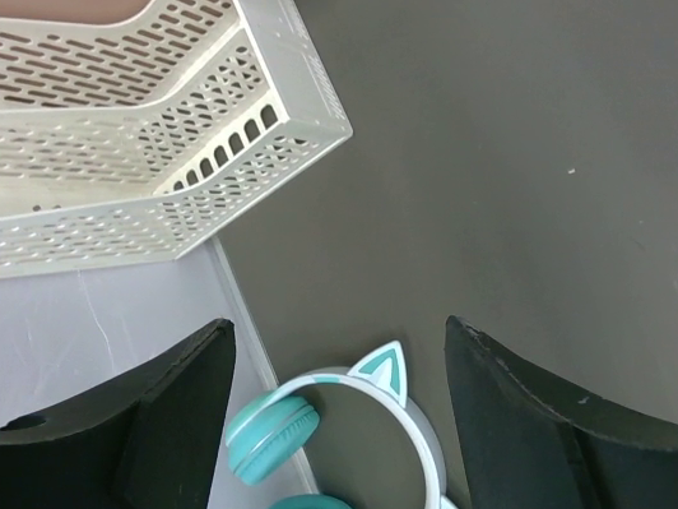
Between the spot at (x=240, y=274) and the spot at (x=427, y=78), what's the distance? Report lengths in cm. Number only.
25.8
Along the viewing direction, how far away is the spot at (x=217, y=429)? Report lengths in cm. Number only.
12.8
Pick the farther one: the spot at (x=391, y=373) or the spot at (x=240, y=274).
spot at (x=240, y=274)
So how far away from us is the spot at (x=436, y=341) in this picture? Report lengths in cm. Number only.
39.4
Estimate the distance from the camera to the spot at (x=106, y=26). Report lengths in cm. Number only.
41.9
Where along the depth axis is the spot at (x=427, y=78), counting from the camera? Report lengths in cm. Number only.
38.3
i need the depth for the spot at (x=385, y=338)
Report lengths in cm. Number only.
41.9
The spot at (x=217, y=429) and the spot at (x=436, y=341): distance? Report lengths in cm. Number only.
28.9
